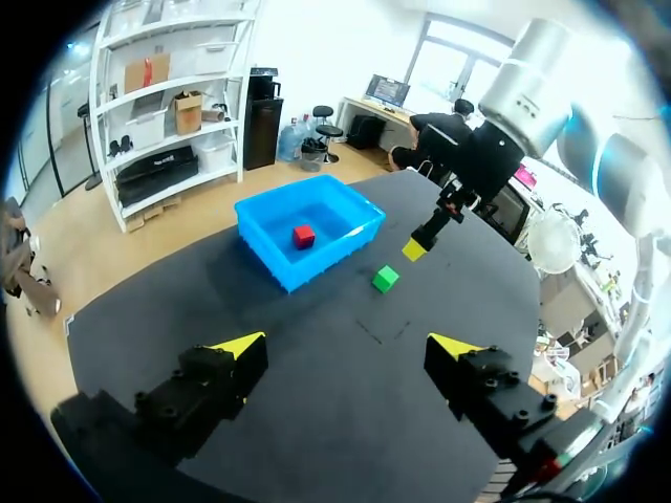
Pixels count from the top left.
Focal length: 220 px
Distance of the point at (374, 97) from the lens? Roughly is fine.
2.4 m
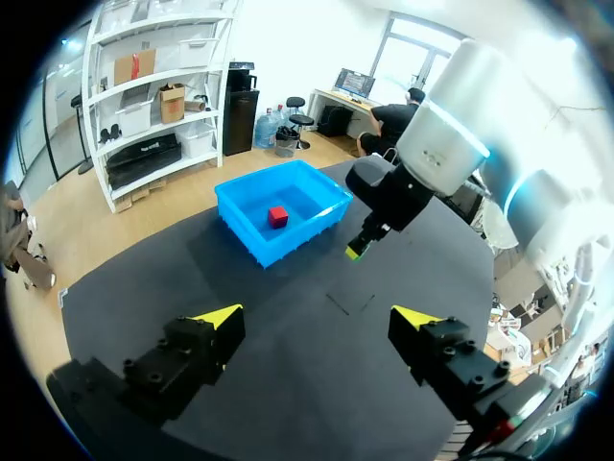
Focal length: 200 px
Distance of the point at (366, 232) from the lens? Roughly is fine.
0.3 m
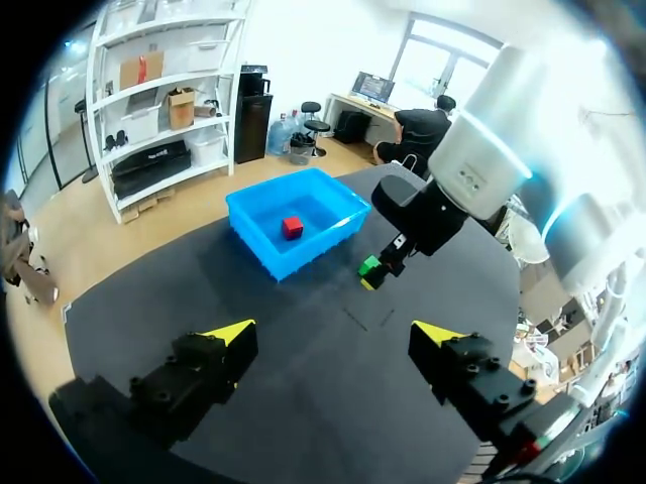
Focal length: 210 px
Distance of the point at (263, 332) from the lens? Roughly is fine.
0.3 m
